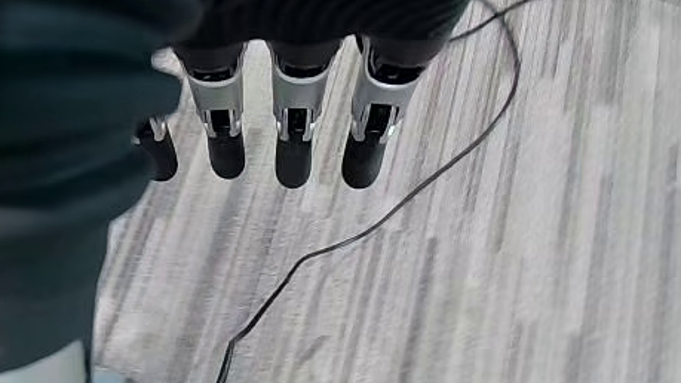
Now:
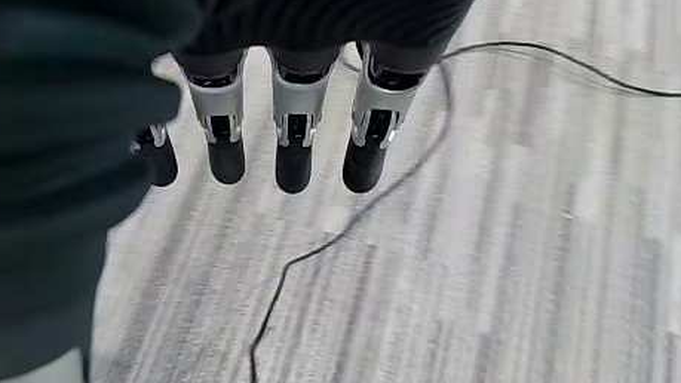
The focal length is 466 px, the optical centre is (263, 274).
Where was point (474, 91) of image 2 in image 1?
[544, 45]
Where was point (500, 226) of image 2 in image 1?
[587, 206]
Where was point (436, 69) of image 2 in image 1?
[493, 28]
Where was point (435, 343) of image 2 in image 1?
[515, 348]
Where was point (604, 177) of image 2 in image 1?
out of view
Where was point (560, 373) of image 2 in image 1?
[669, 376]
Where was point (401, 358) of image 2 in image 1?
[474, 366]
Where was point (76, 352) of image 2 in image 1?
on the gripper
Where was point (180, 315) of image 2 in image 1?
[227, 328]
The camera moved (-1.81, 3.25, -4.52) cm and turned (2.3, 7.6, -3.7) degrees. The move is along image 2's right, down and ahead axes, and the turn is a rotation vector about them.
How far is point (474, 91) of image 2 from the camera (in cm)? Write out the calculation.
Same point in image 1: (544, 45)
Lens distortion: small
With the camera's turn undone = (544, 45) rotated by (-2.3, -7.6, 3.7) degrees = (474, 97)
Disparity in y = 97 − 91 = 6 px, too small to triangulate
Estimated depth ≈ 73.4 cm
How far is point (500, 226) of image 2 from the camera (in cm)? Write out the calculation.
Same point in image 1: (587, 206)
Lens distortion: small
With the camera's turn undone = (587, 206) rotated by (-2.3, -7.6, 3.7) degrees = (504, 247)
Disparity in y = 247 − 226 = 21 px
Pixels from centre = 247 − 274 = -27 px
Depth = (focal length × move down − pixels from centre × move ahead) ÷ disparity = (466 × 3.25 − (-27) × (-4.52)) ÷ 21 = (1514.5 − 122.04) ÷ 21 = 1392.46 ÷ 21 = 66.3 cm
